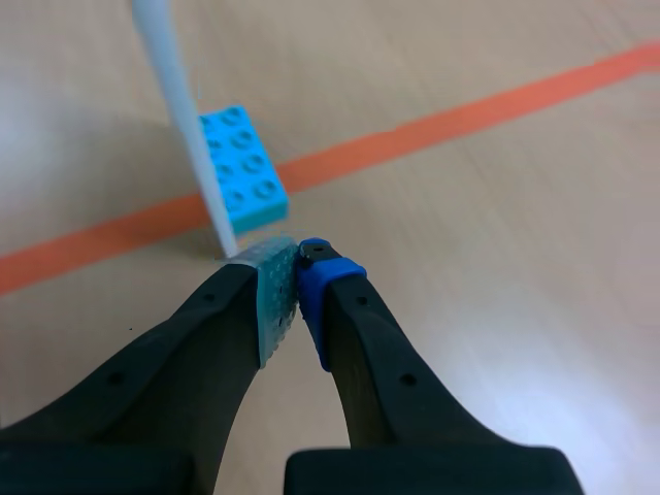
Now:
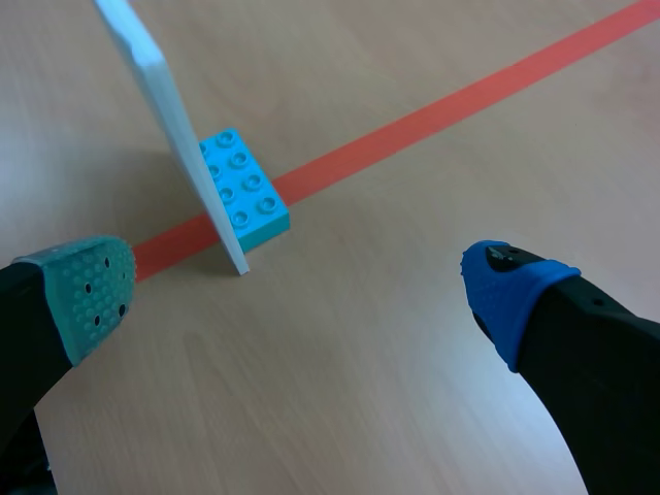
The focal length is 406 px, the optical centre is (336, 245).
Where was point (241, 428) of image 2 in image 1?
hidden
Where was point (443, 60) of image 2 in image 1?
[469, 67]
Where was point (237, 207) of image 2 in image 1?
[233, 187]
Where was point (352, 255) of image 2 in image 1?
[349, 253]
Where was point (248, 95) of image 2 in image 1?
[263, 78]
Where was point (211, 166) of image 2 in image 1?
[212, 141]
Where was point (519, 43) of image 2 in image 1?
[549, 60]
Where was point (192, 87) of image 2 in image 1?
[207, 63]
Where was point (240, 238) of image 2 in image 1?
[233, 220]
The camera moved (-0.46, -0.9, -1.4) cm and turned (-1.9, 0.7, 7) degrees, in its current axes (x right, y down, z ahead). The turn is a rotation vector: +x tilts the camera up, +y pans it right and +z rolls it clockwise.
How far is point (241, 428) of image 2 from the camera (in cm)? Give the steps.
Match in image 1: hidden, so can't triangulate
Estimated depth ≈ 19.4 cm
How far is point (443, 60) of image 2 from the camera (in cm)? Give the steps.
Match in image 1: (469, 67)
Lens distortion: small
Corrected for the turn = (469, 67) rotated by (1.9, -0.7, -7) degrees = (442, 37)
Disparity in y = 37 − 60 = -23 px
Pixels from centre = 37 − 245 = -208 px
Depth = (focal length × move down − pixels from centre × move ahead) ÷ disparity = (406 × (-0.9) − (-208) × (-1.4)) ÷ (-23) = (-365.4 − 291.2) ÷ (-23) = -656.6 ÷ (-23) = 28.5 cm
